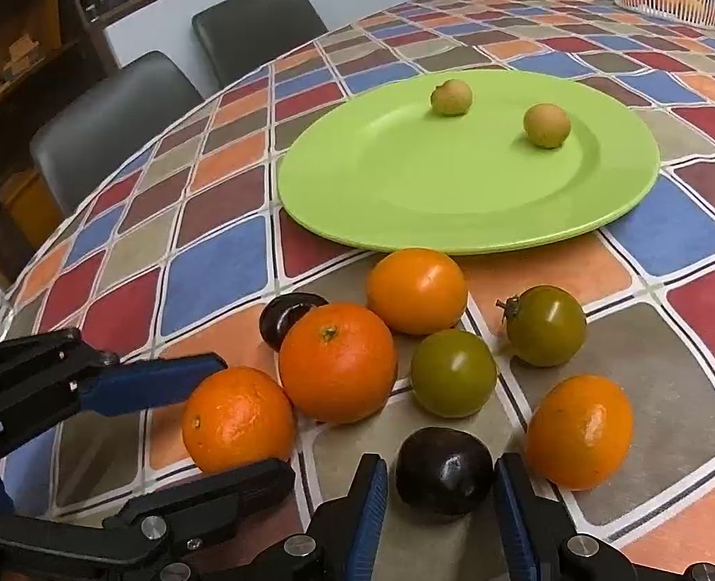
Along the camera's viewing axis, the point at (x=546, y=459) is 10.2 cm out.
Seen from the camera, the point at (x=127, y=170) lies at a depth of 45.2 cm.
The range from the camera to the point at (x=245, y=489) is 11.3 cm.
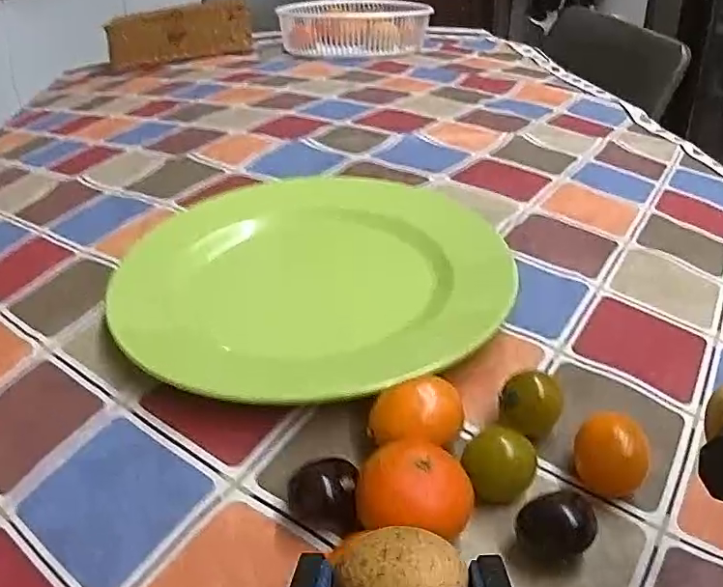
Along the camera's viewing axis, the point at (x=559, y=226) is 40.8 cm out.
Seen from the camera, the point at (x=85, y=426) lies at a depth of 25.1 cm.
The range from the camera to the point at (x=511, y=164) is 50.6 cm.
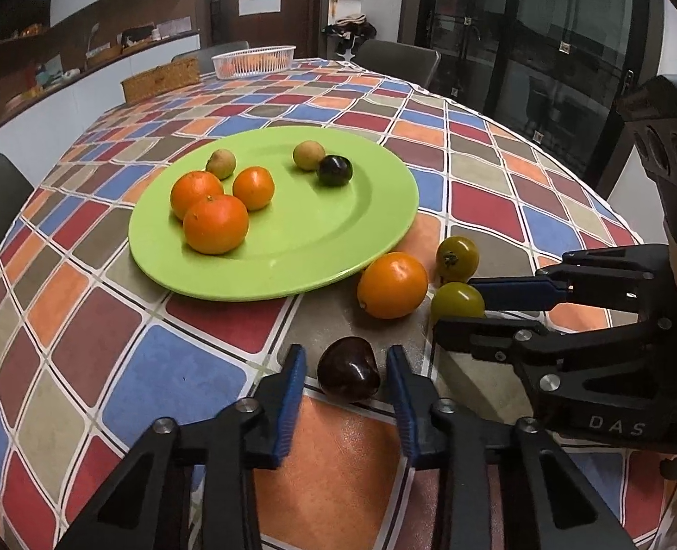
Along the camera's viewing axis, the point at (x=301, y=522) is 8.2 cm out.
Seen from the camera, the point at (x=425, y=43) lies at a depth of 136.1 cm.
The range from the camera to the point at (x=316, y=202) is 20.7 cm.
